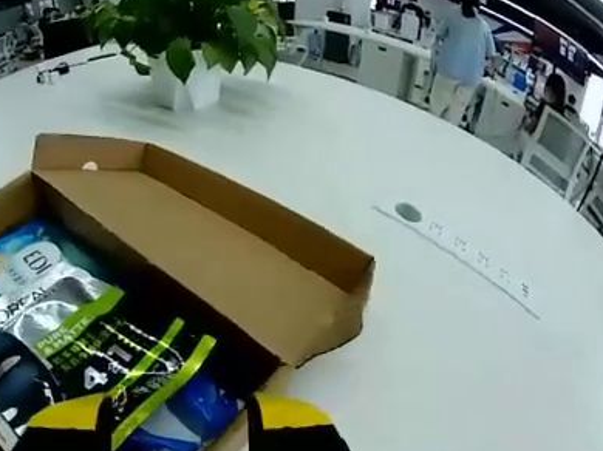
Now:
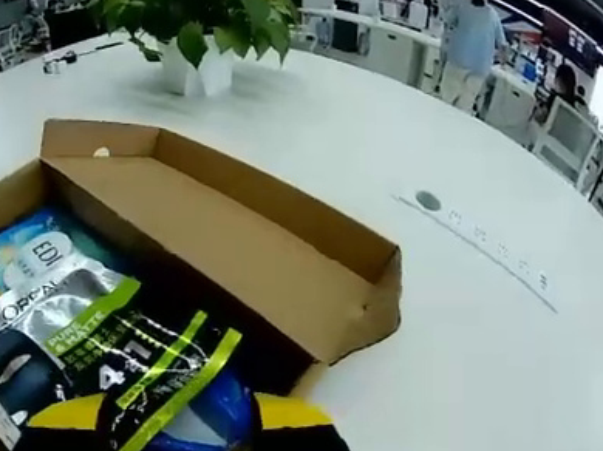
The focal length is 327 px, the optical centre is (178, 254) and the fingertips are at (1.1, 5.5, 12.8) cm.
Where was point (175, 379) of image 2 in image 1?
[154, 380]
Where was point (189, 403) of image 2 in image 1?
[165, 403]
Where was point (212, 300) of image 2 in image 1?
[189, 308]
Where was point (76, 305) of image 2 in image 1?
[64, 310]
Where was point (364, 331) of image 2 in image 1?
[328, 336]
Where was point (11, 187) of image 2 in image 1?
[4, 198]
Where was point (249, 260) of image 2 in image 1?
[226, 271]
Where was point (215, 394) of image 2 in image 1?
[191, 395]
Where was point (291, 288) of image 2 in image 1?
[265, 297]
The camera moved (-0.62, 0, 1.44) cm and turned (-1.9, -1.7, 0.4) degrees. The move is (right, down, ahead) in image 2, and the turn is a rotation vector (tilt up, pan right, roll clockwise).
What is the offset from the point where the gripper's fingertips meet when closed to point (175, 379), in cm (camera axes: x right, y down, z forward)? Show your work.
In image 1: (154, 380)
Lens distortion: small
With the camera's turn undone = (154, 380) rotated by (1.9, 1.7, -0.4) degrees = (165, 368)
Parallax in y = 368 − 379 = -11 px
Pixels from centre = 368 − 254 = 114 px
Depth = (focal length × move down − pixels from centre × move ahead) / parallax = (327 × 0 − 114 × 1.44) / (-11) = (0 − 164.16) / (-11) = -164.16 / (-11) = 14.9 cm
Right of the camera ≈ -0.1 cm
Down from the camera ≈ 6.0 cm
Offset = (right, down, depth) − fingertips = (-0.1, 6.0, 14.9) − (1.1, 5.5, 12.8) = (-1.2, 0.5, 2.1) cm
Between the fingers? no
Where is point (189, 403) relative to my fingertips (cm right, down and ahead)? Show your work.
In image 1: (165, 403)
Lens distortion: small
With the camera's turn undone = (165, 403) rotated by (1.9, 1.7, -0.4) degrees = (176, 390)
Parallax in x = 176 − 189 = -13 px
Pixels from centre = 176 − 178 = -2 px
Depth = (focal length × move right − pixels from centre × move ahead) / parallax = (327 × (-0.62) − (-2) × 1.44) / (-13) = (-202.74 − (-2.88)) / (-13) = -199.86 / (-13) = 15.4 cm
Right of the camera ≈ 0.6 cm
Down from the camera ≈ 7.6 cm
Offset = (right, down, depth) − fingertips = (0.6, 7.6, 15.4) − (1.1, 5.5, 12.8) = (-0.5, 2.1, 2.6) cm
Between the fingers? no
